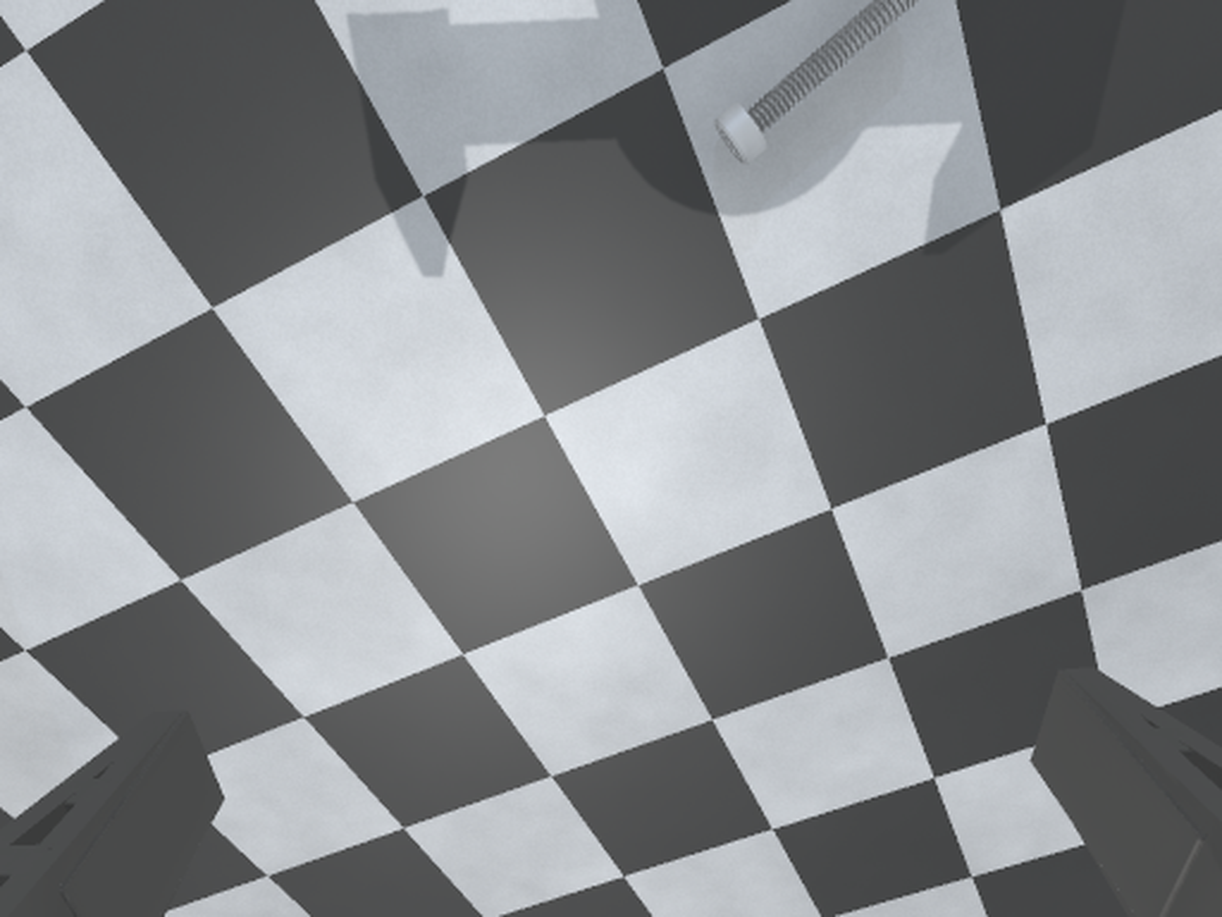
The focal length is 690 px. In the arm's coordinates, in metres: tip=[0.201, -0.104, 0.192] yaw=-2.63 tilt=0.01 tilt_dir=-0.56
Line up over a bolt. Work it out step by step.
Bolt: at (805, 79)
Going straight down, the gripper lands at: (612, 430)
Error right in the picture ≈ 0.041 m
Error up in the picture ≈ 0.078 m
Picture right, in the arm's axes = (cos(yaw), sin(yaw)) = (cos(-2.63), sin(-2.63)) = (-0.872, -0.490)
Picture up, in the arm's axes = (-sin(yaw), cos(yaw)) = (0.490, -0.872)
Move = error right × picture right + error up × picture up = 0.041 × (-0.872, -0.490) + 0.078 × (0.490, -0.872) = (0.002, -0.088) m
New position = tip + move = (0.201, -0.104) + (0.002, -0.088) = (0.203, -0.192) m
Distance to move = √(0.002² + (-0.088)²) = 0.088 m
Lined up before moving (within 0.02 m)? 0.088 ≥ 0.02, so no
